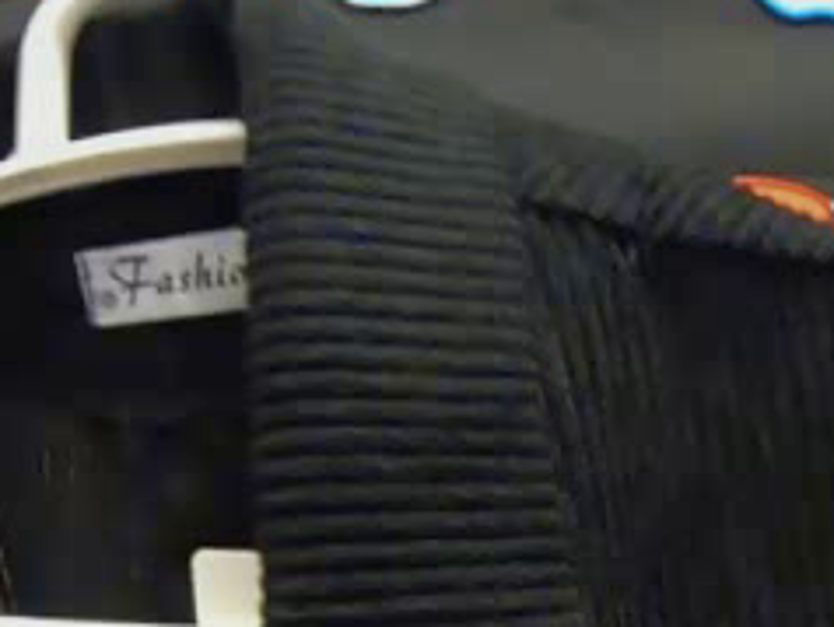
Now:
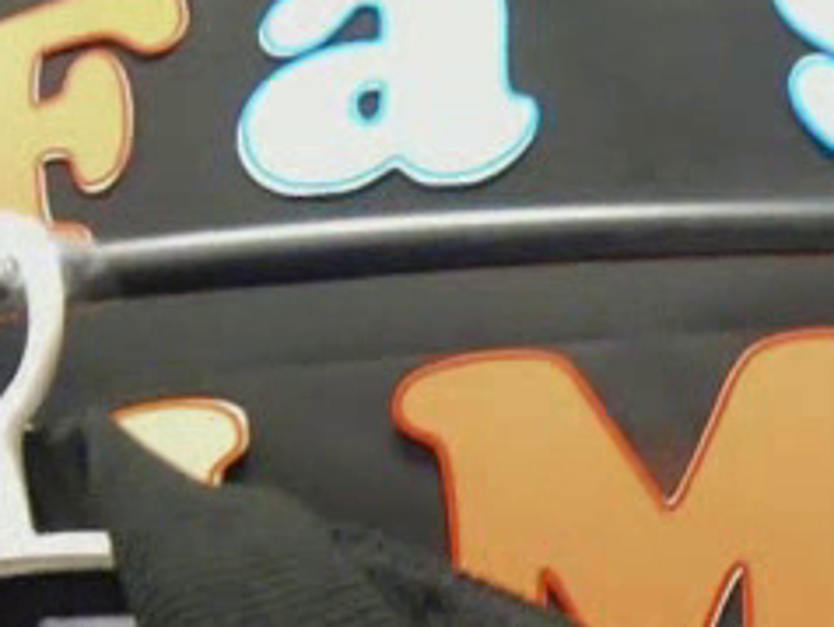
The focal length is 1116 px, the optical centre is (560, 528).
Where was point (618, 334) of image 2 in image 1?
hidden
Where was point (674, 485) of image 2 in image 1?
hidden
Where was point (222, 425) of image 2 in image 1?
hidden
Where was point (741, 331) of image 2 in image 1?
hidden
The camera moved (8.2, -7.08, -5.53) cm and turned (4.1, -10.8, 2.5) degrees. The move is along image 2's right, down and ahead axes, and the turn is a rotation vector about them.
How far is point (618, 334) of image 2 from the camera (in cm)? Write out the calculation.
Same point in image 1: hidden, so can't triangulate
Depth by eye ≈ 83.5 cm
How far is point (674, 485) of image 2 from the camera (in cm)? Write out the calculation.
Same point in image 1: hidden, so can't triangulate
Depth by eye ≈ 82.8 cm
